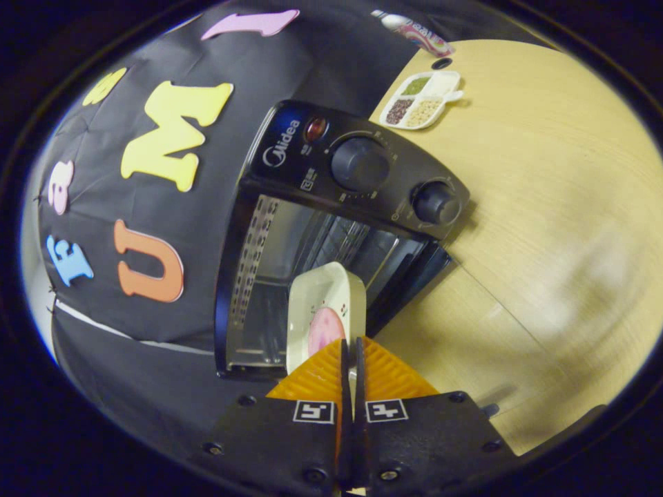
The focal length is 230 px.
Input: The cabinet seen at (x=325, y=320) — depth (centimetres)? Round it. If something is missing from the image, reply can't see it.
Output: can't see it
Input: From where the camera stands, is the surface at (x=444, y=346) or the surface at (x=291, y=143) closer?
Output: surface at (x=291, y=143)
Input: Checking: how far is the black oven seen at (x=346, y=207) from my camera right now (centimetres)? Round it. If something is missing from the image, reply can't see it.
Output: 14
